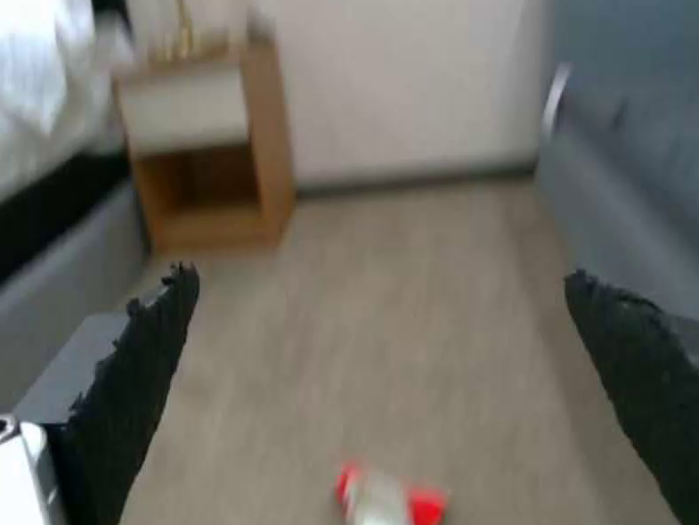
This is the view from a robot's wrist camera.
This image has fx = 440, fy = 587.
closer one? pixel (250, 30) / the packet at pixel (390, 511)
the packet at pixel (390, 511)
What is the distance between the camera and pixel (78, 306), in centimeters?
roughly 104.2 centimeters
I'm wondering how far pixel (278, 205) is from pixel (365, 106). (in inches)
roughly 15.3 inches
